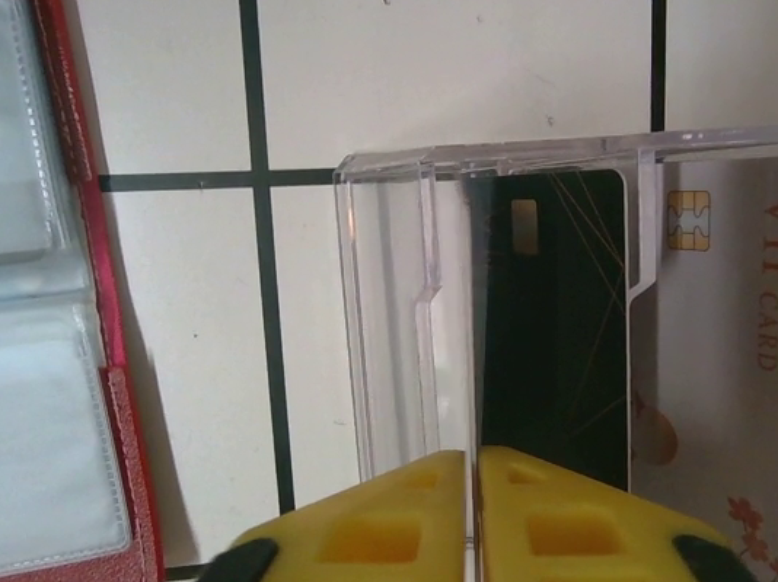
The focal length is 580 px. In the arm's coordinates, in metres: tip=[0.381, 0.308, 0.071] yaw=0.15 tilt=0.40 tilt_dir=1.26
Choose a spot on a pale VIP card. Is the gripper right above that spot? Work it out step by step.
Pale VIP card: at (759, 486)
Where the gripper would land: (429, 377)
Gap right in the picture ≈ 0.052 m
Gap up in the picture ≈ -0.007 m
Picture right, in the arm's axes = (cos(yaw), sin(yaw)) = (cos(0.15), sin(0.15)) = (0.989, 0.149)
Picture up, in the arm's axes = (-sin(yaw), cos(yaw)) = (-0.149, 0.989)
Move = gap right × picture right + gap up × picture up = 0.052 × (0.989, 0.149) + (-0.007) × (-0.149, 0.989) = (0.052, 0.001) m
New position = tip + move = (0.381, 0.308) + (0.052, 0.001) = (0.433, 0.309) m
Distance to move = √(0.052² + 0.001²) = 0.052 m
Lined up (within 0.02 m)? 0.052 ≥ 0.02, so no
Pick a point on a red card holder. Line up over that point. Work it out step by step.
Red card holder: at (115, 572)
Where the gripper would land: (429, 377)
Gap right in the picture ≈ -0.079 m
Gap up in the picture ≈ -0.043 m
Picture right, in the arm's axes = (cos(yaw), sin(yaw)) = (cos(0.15), sin(0.15)) = (0.989, 0.149)
Picture up, in the arm's axes = (-sin(yaw), cos(yaw)) = (-0.149, 0.989)
Move = gap right × picture right + gap up × picture up = -0.079 × (0.989, 0.149) + (-0.043) × (-0.149, 0.989) = (-0.072, -0.054) m
New position = tip + move = (0.381, 0.308) + (-0.072, -0.054) = (0.309, 0.254) m
Distance to move = √((-0.072)² + (-0.054)²) = 0.090 m
Lined up before the move (within 0.02 m)? 0.090 ≥ 0.02, so no
